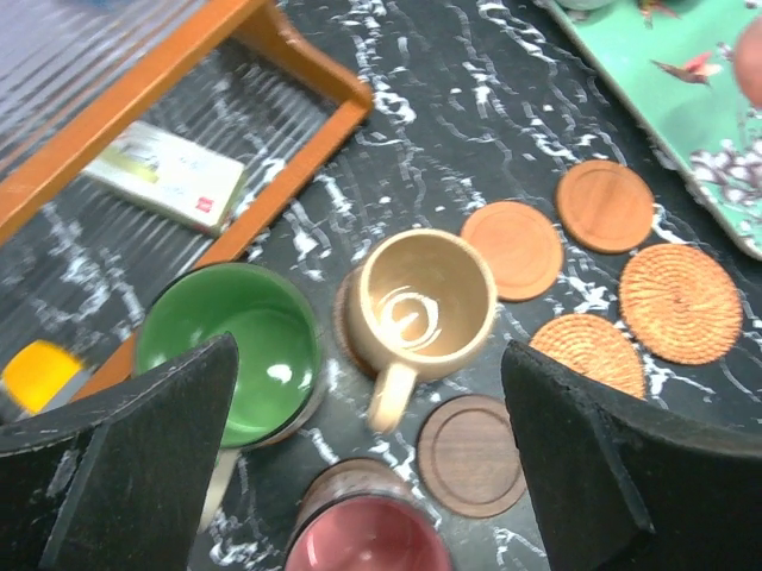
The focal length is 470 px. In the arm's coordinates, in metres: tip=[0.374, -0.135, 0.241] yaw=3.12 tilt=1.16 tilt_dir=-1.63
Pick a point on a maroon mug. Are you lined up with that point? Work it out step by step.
Maroon mug: at (361, 520)
Going straight down, the gripper lands at: (345, 394)
Error right in the image ~ 0.006 m
Error up in the image ~ -0.070 m
Image right, in the arm's axes = (cos(yaw), sin(yaw)) = (cos(3.12), sin(3.12)) = (-1.000, 0.022)
Image up, in the arm's axes = (-sin(yaw), cos(yaw)) = (-0.022, -1.000)
Move = error right * image right + error up * image up = 0.006 * (-1.000, 0.022) + (-0.070) * (-0.022, -1.000) = (-0.004, 0.070) m
Target = tip + move = (0.374, -0.135) + (-0.004, 0.070) = (0.370, -0.065) m
Length of the move = sqrt((-0.004)**2 + 0.070**2) = 0.070 m
Lined up (within 0.02 m)? 0.070 >= 0.02, so no
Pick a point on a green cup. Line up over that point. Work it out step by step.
Green cup: at (244, 300)
Going straight down, the gripper lands at: (345, 394)
Error right in the image ~ -0.073 m
Error up in the image ~ 0.059 m
Image right, in the arm's axes = (cos(yaw), sin(yaw)) = (cos(3.12), sin(3.12)) = (-1.000, 0.022)
Image up, in the arm's axes = (-sin(yaw), cos(yaw)) = (-0.022, -1.000)
Move = error right * image right + error up * image up = -0.073 * (-1.000, 0.022) + 0.059 * (-0.022, -1.000) = (0.072, -0.061) m
Target = tip + move = (0.374, -0.135) + (0.072, -0.061) = (0.446, -0.196) m
Length of the move = sqrt(0.072**2 + (-0.061)**2) = 0.094 m
Lined up before the move (within 0.02 m)? 0.094 >= 0.02, so no
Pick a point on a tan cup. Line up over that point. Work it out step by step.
Tan cup: at (422, 296)
Going straight down, the gripper lands at: (345, 394)
Error right in the image ~ 0.058 m
Error up in the image ~ 0.077 m
Image right, in the arm's axes = (cos(yaw), sin(yaw)) = (cos(3.12), sin(3.12)) = (-1.000, 0.022)
Image up, in the arm's axes = (-sin(yaw), cos(yaw)) = (-0.022, -1.000)
Move = error right * image right + error up * image up = 0.058 * (-1.000, 0.022) + 0.077 * (-0.022, -1.000) = (-0.060, -0.076) m
Target = tip + move = (0.374, -0.135) + (-0.060, -0.076) = (0.314, -0.211) m
Length of the move = sqrt((-0.060)**2 + (-0.076)**2) = 0.097 m
Lined up before the move (within 0.02 m)? 0.097 >= 0.02, so no
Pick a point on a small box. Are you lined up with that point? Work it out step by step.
Small box: at (160, 171)
Going straight down, the gripper lands at: (345, 394)
Error right in the image ~ -0.149 m
Error up in the image ~ 0.163 m
Image right, in the arm's axes = (cos(yaw), sin(yaw)) = (cos(3.12), sin(3.12)) = (-1.000, 0.022)
Image up, in the arm's axes = (-sin(yaw), cos(yaw)) = (-0.022, -1.000)
Move = error right * image right + error up * image up = -0.149 * (-1.000, 0.022) + 0.163 * (-0.022, -1.000) = (0.145, -0.166) m
Target = tip + move = (0.374, -0.135) + (0.145, -0.166) = (0.519, -0.301) m
Length of the move = sqrt(0.145**2 + (-0.166)**2) = 0.220 m
Lined up (within 0.02 m)? 0.220 >= 0.02, so no
